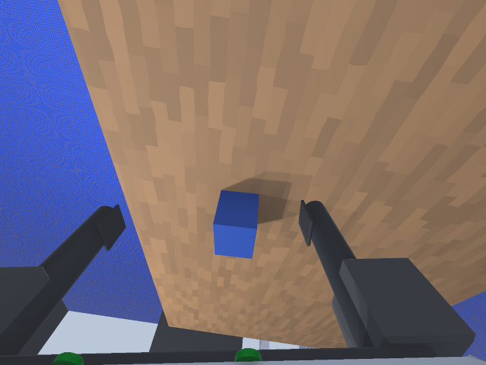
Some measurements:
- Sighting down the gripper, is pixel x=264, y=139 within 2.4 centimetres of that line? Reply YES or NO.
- NO
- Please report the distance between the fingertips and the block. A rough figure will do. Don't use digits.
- Fifteen centimetres
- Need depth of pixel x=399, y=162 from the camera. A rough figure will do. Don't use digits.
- Twenty-five centimetres
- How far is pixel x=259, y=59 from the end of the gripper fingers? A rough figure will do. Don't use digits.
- Fifteen centimetres
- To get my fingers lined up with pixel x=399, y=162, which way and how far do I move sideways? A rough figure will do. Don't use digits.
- Right by nineteen centimetres
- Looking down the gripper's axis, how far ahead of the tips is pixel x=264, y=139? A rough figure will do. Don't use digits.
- Fourteen centimetres
